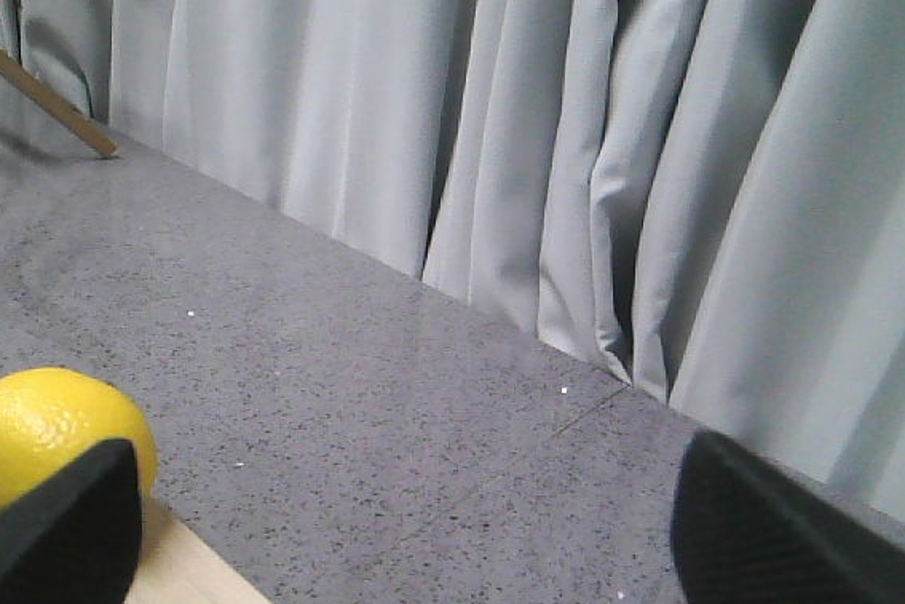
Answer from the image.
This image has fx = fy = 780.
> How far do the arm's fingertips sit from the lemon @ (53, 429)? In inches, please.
9.0 in.
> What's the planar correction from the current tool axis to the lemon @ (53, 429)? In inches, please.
Left 5.4 in / down 3.4 in.
